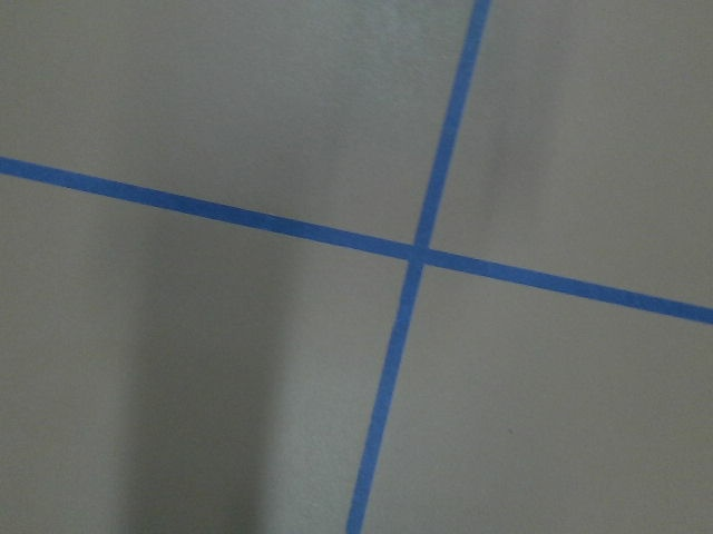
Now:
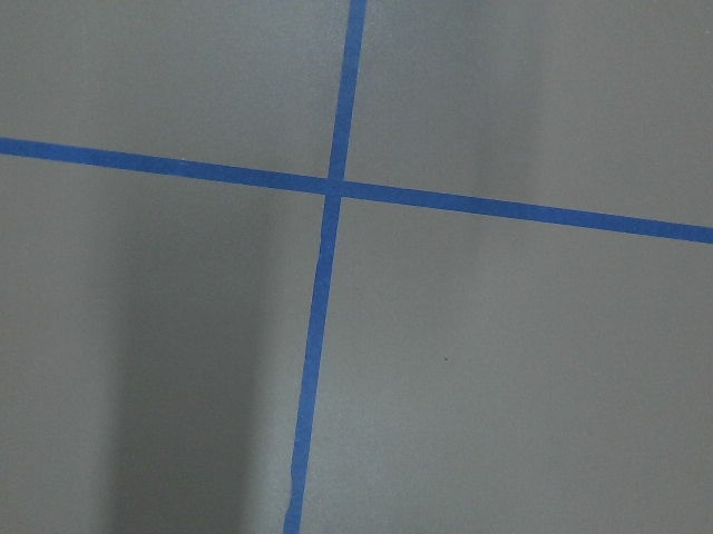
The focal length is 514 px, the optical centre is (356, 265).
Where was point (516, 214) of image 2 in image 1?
[593, 297]
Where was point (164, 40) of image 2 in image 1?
[267, 92]
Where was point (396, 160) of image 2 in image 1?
[482, 233]
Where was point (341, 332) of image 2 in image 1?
[410, 395]
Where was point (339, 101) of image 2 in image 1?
[432, 170]
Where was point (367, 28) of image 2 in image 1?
[467, 100]
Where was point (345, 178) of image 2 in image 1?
[431, 247]
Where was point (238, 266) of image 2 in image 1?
[317, 321]
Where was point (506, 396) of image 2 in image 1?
[563, 472]
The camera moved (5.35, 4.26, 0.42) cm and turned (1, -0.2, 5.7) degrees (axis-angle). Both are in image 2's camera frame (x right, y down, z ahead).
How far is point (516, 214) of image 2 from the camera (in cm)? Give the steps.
In image 1: (593, 297)
Lens distortion: small
With the camera's turn undone = (593, 297) rotated by (-1, 0.2, -5.7) degrees = (598, 282)
Parallax in x = 598 − 516 = 82 px
Pixels from centre = 598 − 356 = 242 px
Depth = (focal length × move right − pixels from centre × move ahead) ÷ parallax = (514 × 5.35 − 242 × 0.42) ÷ 82 = (2749.9 − 101.64) ÷ 82 = 2648.26 ÷ 82 = 32.3 cm
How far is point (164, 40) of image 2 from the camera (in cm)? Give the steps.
In image 1: (267, 92)
Lens distortion: small
With the camera's turn undone = (267, 92) rotated by (-1, 0.2, -5.7) degrees = (253, 112)
Parallax in x = 253 − 164 = 89 px
Pixels from centre = 253 − 356 = -103 px
Depth = (focal length × move right − pixels from centre × move ahead) ÷ parallax = (514 × 5.35 − (-103) × 0.42) ÷ 89 = (2749.9 − (-43.26)) ÷ 89 = 2793.16 ÷ 89 = 31.4 cm
